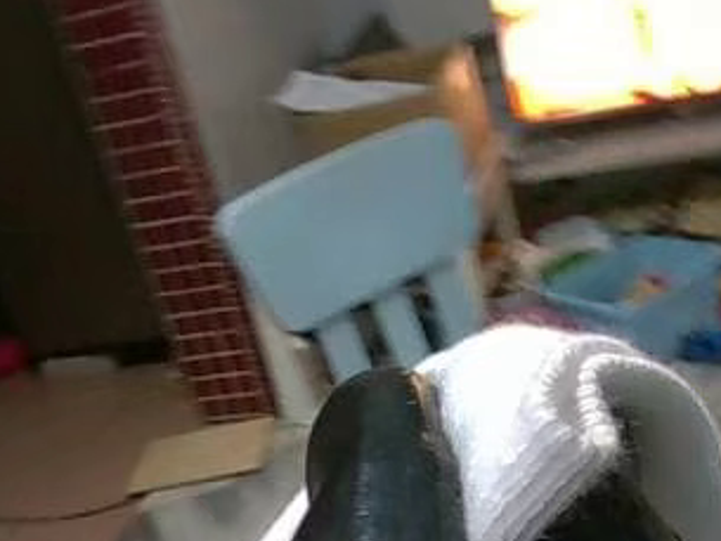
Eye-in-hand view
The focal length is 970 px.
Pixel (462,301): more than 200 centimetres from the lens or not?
No

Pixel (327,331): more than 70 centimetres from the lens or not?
Yes

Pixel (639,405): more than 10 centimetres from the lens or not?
No

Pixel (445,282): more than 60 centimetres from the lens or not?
Yes

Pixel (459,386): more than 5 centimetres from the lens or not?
Yes

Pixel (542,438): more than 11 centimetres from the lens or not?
No

